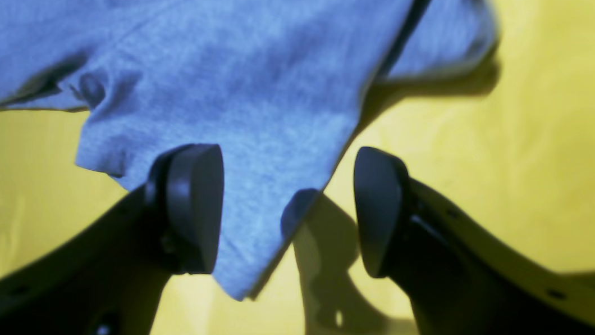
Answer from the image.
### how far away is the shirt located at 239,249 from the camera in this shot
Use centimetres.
17.3 centimetres

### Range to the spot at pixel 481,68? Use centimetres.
14.5 centimetres

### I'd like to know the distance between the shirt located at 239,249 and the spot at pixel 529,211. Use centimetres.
13.8 centimetres

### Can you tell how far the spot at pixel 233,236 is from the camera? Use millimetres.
177 millimetres

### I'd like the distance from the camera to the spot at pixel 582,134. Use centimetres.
12.5 centimetres

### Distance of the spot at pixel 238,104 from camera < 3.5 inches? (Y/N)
N

